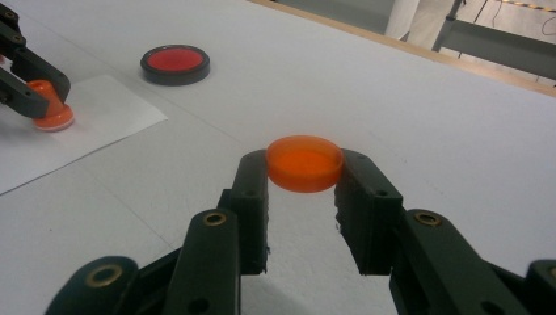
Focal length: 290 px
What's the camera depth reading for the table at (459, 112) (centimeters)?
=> 29
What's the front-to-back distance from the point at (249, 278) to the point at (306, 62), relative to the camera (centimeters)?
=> 19
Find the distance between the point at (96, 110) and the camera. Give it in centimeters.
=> 24
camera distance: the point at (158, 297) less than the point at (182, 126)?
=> Yes.
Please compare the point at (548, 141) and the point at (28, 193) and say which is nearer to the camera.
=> point at (28, 193)
